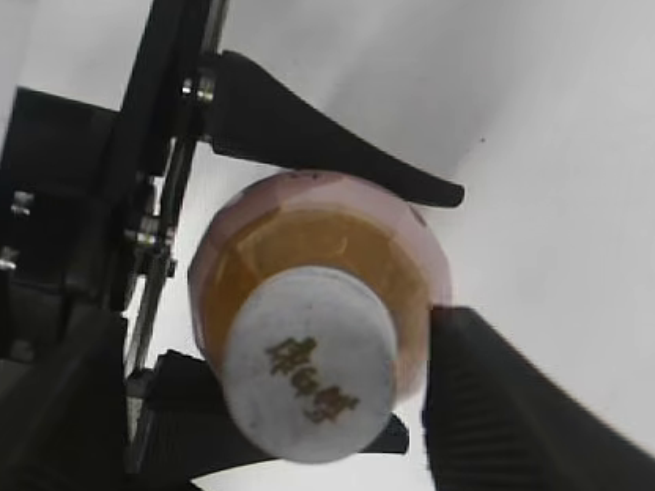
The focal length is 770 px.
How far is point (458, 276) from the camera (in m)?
0.345
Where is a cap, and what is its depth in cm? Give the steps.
Pixel: (310, 343)
Opposite edges: (304, 462), (312, 267)
Size in pixels = sqrt((312 - 304)^2 + (462 - 267)^2) = 195 px
Real size: about 3.2 cm
Depth = focal length * real size / size in pixels = 770 * 3.2 / 195 = 12.6 cm
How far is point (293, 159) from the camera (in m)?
0.187
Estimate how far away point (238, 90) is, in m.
0.185
